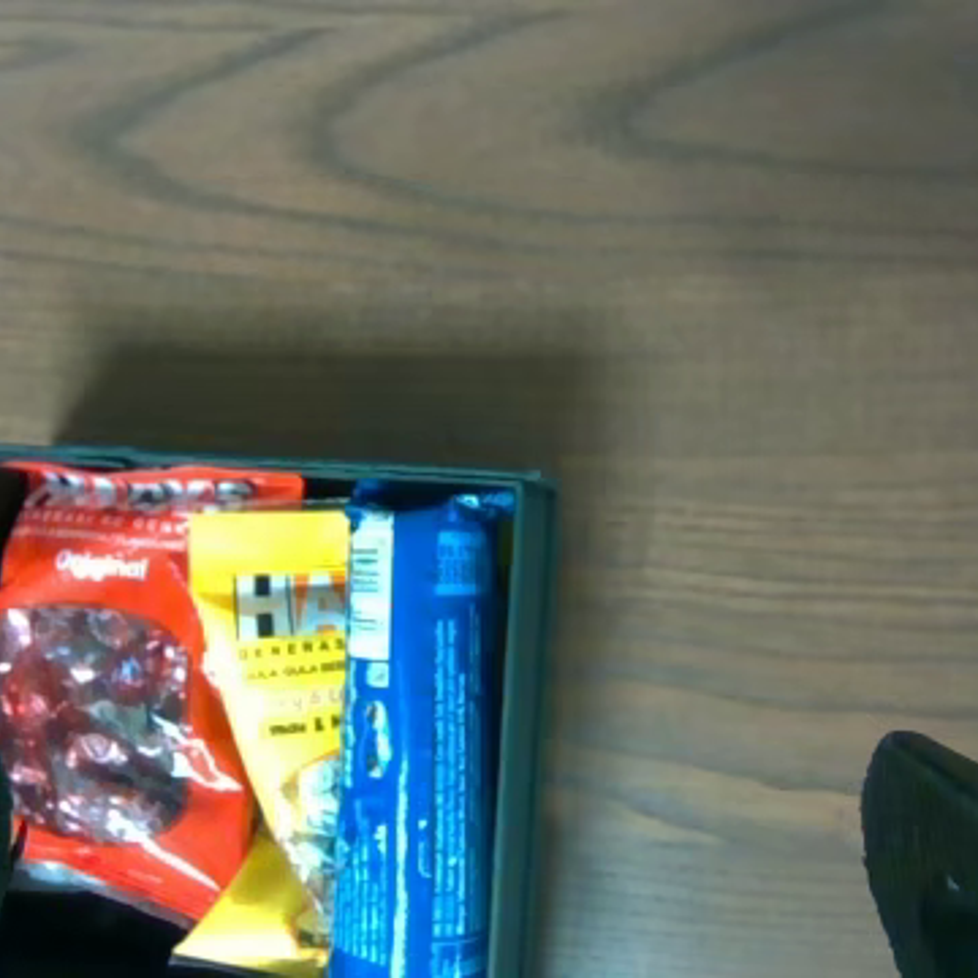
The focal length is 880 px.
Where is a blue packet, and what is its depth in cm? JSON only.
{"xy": [422, 558], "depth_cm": 24.3}
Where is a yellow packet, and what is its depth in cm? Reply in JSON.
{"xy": [264, 555], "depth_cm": 27.8}
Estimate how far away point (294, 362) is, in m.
0.327
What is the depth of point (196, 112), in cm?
34.0
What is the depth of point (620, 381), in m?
0.303
